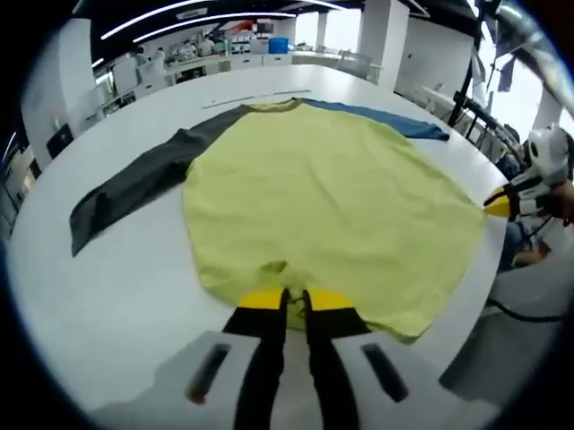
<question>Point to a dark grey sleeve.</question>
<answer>(134, 183)</answer>
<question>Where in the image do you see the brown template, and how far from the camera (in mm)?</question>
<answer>I can't find the brown template in this picture.</answer>
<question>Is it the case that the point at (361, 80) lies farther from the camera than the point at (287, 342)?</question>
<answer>yes</answer>
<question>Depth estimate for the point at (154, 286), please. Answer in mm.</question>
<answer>119 mm</answer>
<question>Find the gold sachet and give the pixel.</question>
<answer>I can't answer that: there isn't a gold sachet in the photo.</answer>
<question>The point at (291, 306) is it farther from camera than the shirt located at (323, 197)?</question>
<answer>no</answer>
